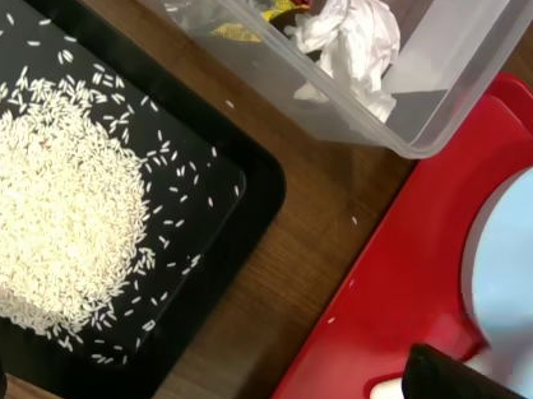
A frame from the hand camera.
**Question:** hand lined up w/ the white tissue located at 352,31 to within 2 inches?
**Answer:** no

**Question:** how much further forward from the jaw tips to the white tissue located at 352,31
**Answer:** 19 centimeters

